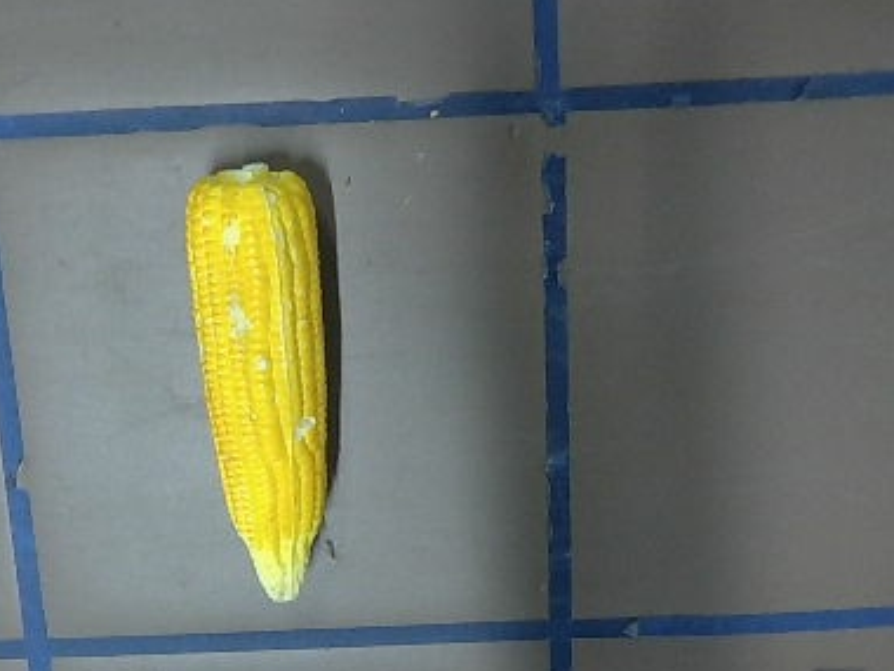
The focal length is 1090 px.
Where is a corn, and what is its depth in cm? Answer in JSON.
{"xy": [250, 215], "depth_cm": 41.1}
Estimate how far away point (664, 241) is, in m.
0.457
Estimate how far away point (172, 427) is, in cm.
47.9
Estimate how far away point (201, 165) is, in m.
0.452
